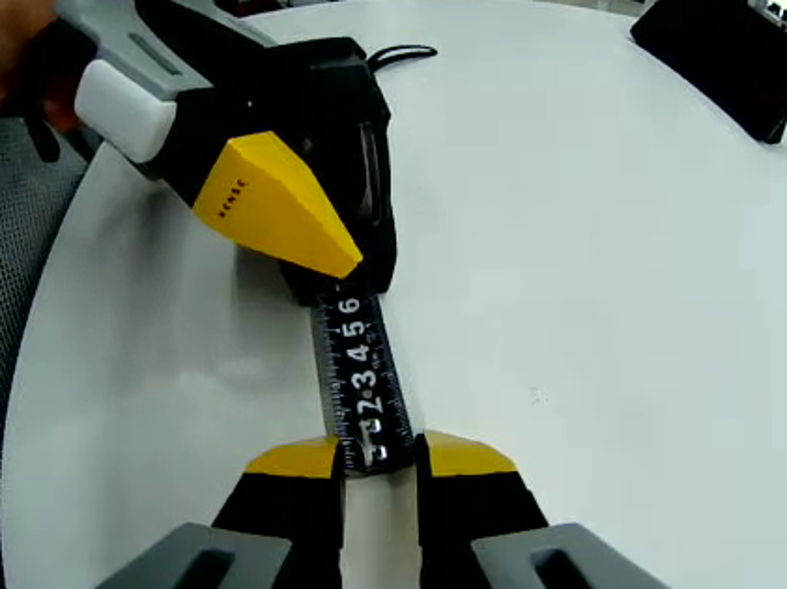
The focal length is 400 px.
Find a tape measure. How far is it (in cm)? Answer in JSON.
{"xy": [359, 378], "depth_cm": 12.1}
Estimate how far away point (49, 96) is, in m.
0.101
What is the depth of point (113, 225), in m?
0.196
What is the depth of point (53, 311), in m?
0.159
